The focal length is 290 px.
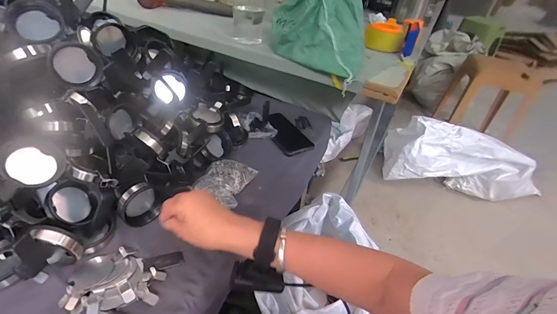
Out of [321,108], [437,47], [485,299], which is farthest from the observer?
[437,47]

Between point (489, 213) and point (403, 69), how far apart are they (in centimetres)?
108.3

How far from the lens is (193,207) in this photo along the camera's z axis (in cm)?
37.5

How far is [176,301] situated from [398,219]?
1.04 m

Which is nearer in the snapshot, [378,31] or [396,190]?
[378,31]

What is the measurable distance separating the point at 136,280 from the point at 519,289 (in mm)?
421

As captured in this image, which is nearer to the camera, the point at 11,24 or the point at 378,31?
the point at 11,24

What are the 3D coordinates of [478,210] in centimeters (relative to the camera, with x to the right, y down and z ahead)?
(90.4, 24.1, 132.2)

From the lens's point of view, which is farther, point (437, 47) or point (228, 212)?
point (437, 47)

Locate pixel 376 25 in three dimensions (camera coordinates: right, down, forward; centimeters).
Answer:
(23.1, -30.9, 68.6)

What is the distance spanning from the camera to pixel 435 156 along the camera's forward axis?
3.878 ft

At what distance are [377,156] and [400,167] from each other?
7.95 inches

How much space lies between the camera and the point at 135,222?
0.45 m

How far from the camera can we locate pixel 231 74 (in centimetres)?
83.3

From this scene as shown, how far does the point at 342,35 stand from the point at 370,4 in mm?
651

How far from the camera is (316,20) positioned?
0.55 meters

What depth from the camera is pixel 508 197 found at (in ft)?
4.29

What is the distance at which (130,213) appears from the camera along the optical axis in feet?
1.54

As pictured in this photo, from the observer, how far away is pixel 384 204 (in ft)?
4.01

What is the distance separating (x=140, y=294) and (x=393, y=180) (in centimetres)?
114.7

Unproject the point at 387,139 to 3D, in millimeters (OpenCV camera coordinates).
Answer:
(514, -84, 1377)

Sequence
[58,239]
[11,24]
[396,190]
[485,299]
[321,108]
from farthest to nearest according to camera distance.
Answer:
[396,190] → [321,108] → [11,24] → [58,239] → [485,299]

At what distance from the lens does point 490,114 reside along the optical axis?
178.0 centimetres
